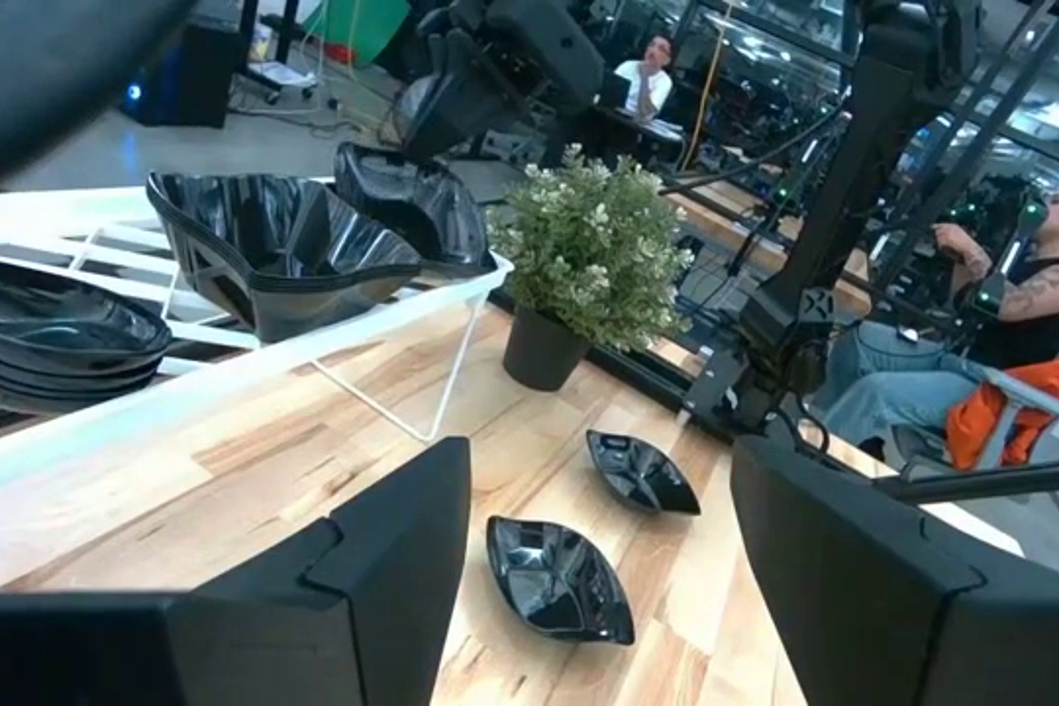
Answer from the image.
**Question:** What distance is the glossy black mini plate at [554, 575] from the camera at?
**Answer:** Looks like 38.8cm.

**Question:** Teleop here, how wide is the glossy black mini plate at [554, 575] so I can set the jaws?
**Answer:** I'd estimate 8.3cm.

